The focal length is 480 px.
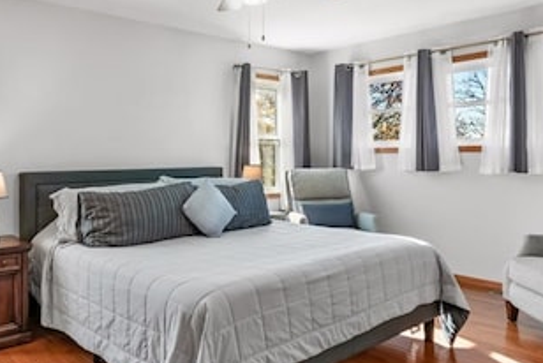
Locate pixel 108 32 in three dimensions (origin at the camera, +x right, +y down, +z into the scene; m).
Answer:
(-1.48, -1.35, 4.00)

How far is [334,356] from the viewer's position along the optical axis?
108 inches

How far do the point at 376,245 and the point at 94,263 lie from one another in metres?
1.73

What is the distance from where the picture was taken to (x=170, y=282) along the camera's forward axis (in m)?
2.28

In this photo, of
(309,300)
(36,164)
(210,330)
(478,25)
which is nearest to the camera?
(210,330)

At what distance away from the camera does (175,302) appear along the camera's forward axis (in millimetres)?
2159

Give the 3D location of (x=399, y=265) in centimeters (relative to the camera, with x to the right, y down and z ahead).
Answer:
(73, 49, 315)

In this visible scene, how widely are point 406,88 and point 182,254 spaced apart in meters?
3.35

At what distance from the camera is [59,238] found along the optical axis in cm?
312

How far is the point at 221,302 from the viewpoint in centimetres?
212

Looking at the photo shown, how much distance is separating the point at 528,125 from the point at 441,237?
4.42 feet

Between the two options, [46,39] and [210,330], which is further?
[46,39]

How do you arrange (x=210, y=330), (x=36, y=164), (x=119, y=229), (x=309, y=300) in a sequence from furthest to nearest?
1. (x=36, y=164)
2. (x=119, y=229)
3. (x=309, y=300)
4. (x=210, y=330)

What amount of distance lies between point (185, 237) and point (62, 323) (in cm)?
99

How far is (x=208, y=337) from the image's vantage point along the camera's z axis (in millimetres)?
2026

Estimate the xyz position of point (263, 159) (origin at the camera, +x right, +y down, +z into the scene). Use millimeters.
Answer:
(-153, -280, 5816)

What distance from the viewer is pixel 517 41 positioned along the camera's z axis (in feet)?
14.8

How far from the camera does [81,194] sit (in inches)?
123

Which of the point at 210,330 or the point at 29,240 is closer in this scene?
the point at 210,330

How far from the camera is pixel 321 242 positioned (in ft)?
10.7

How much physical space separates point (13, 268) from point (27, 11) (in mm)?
2029

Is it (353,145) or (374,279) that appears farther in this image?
(353,145)

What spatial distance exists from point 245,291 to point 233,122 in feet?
10.4
